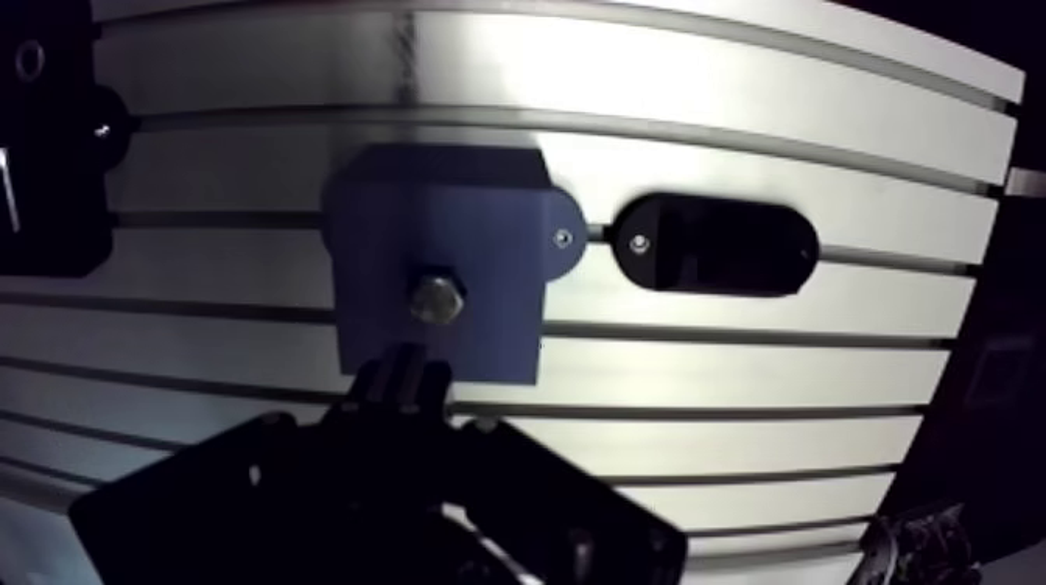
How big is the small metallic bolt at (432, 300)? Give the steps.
Real span ≈ 1.7 cm
Endpoints: (411, 300), (463, 300)
Span in the image = 463 - 411 = 52 px
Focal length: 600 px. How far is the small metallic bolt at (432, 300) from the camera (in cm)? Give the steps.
Distance = focal length * real span / span in the image = 600 * 1.7 / 52 = 19.6 cm
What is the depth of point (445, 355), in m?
0.21
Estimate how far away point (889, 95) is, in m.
0.24
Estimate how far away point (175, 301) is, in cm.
28.6
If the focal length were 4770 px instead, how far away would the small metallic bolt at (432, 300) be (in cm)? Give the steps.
Distance = focal length * real span / span in the image = 4770 * 1.7 / 52 = 155.9 cm
